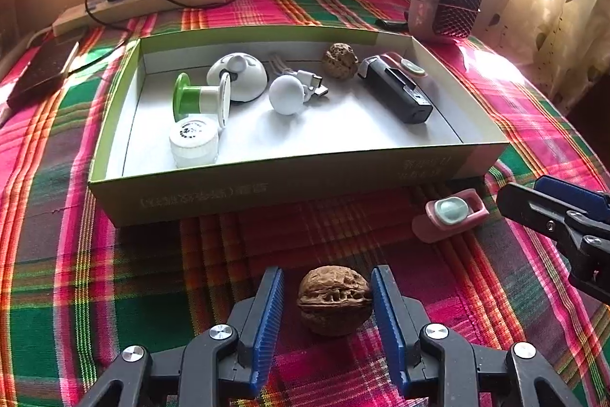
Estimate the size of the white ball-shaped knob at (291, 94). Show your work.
Physical size ≈ 2.3 cm
Opposite edges: (268, 94), (304, 94)
Size in the image = 304 - 268 = 36 px
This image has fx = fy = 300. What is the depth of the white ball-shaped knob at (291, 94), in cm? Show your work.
Depth = focal length * physical size / size in the image = 300 * 2.3 / 36 = 19.2 cm
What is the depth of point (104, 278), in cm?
10.8
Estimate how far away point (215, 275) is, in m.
0.123
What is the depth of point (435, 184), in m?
0.182
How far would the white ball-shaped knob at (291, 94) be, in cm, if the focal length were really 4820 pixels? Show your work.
Depth = focal length * physical size / size in the image = 4820 * 2.3 / 36 = 307.9 cm
